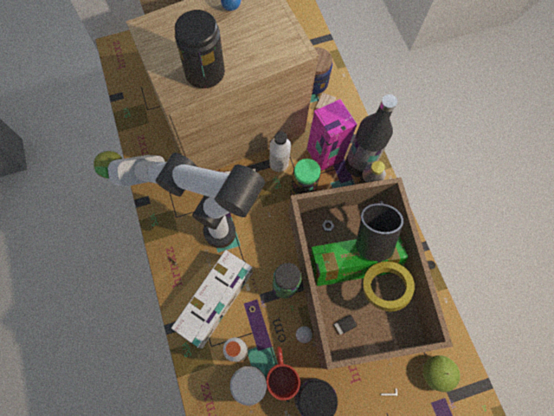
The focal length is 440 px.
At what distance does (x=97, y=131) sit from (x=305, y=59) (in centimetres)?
143.3

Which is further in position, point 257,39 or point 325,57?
point 325,57

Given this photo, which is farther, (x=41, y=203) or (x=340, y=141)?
(x=41, y=203)

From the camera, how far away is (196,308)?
3.225 ft

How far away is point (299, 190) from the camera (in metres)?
1.06

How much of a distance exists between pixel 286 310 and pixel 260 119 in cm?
45.4

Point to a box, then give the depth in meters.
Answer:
(346,262), 1.010 meters

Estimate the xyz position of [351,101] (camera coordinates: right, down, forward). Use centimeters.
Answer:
(20.7, -29.4, 124.8)

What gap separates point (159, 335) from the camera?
5.705 feet

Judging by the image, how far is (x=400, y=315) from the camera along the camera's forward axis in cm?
105.8

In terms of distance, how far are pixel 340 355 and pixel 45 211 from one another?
148.2 centimetres

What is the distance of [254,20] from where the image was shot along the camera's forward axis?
3.073 ft

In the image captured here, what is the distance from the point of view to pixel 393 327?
1.05 m

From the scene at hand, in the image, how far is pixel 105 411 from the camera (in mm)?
1644

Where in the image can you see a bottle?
[235, 349]

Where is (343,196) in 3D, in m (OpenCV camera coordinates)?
(0.156, -0.028, 1.062)

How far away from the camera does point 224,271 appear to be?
1011mm

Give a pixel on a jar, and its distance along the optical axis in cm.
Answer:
(200,48), 76.8 cm

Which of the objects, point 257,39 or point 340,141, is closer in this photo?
point 257,39

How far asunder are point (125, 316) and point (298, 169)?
43.97 inches
